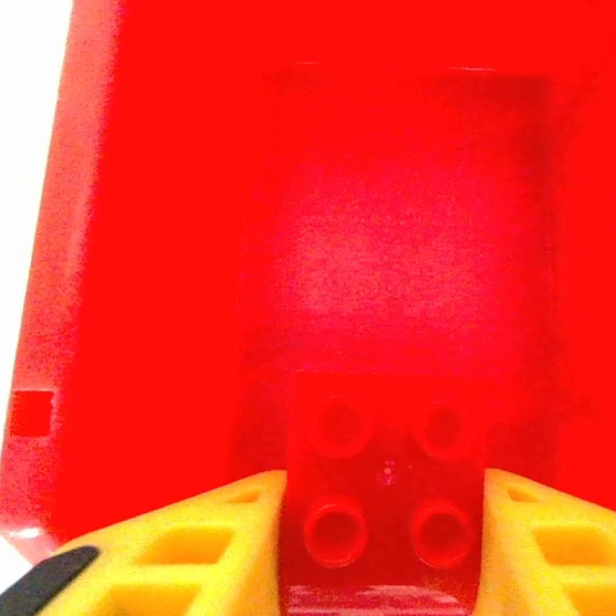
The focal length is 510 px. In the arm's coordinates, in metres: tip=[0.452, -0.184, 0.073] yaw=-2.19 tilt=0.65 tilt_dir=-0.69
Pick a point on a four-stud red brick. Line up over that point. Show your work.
Four-stud red brick: pixel (385, 438)
Spot straight below the gripper: (380, 496)
Offset right in the image ≈ 0.000 m
Offset up in the image ≈ 0.011 m
Image right, in the arm's axes = (cos(yaw), sin(yaw)) = (cos(-2.19), sin(-2.19)) = (-0.580, -0.814)
Image up, in the arm's axes = (-sin(yaw), cos(yaw)) = (0.814, -0.580)
Move = offset right × image right + offset up × image up = 0.000 × (-0.580, -0.814) + 0.011 × (0.814, -0.580) = (0.009, -0.006) m
Goal = tip + move = (0.452, -0.184) + (0.009, -0.006) = (0.461, -0.190) m
Distance to move = √(0.009² + (-0.006)²) = 0.011 m
Lined up before moving (within 0.02 m)? 0.011 < 0.02, so yes
